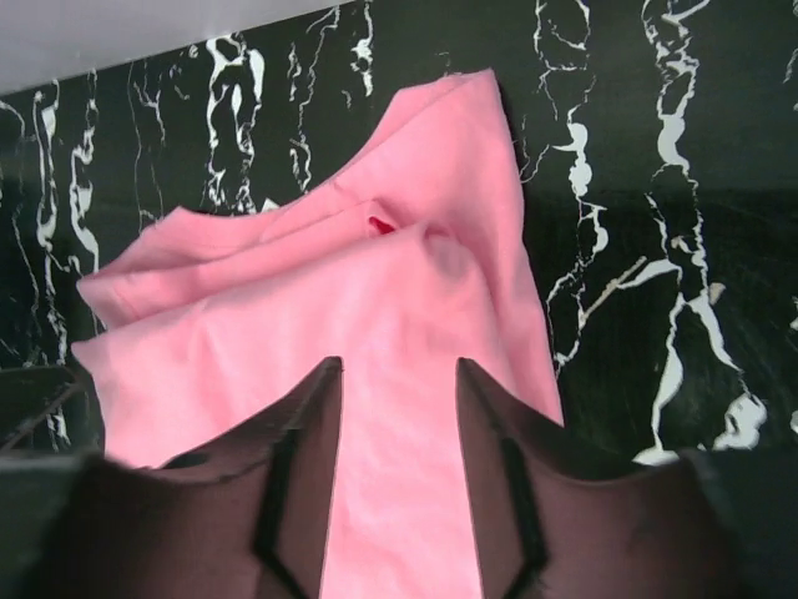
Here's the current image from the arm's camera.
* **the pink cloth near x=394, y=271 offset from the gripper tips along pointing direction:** 1.8 inches
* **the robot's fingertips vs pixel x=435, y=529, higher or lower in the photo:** higher
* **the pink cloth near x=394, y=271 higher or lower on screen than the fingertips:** higher
